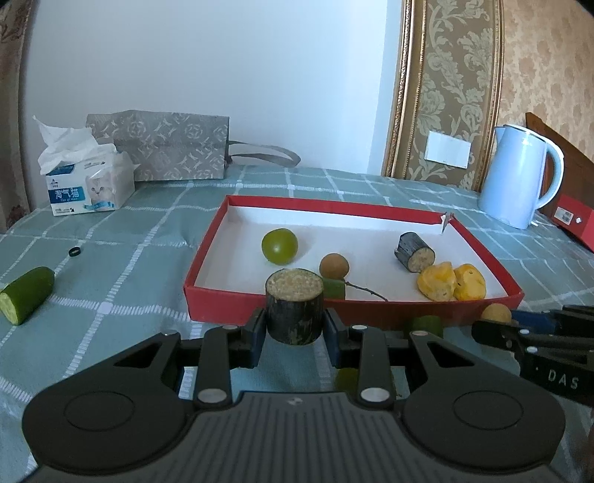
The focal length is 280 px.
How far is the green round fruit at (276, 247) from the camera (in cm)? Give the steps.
True span: about 3.5 cm
Opposite edges: (261, 247), (298, 247)
Span in the image = 298 - 261 = 37 px
Depth = focal length * true span / span in the image = 280 * 3.5 / 37 = 26.5 cm
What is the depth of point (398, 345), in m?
0.092
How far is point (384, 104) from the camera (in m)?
0.693
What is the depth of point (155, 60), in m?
0.587
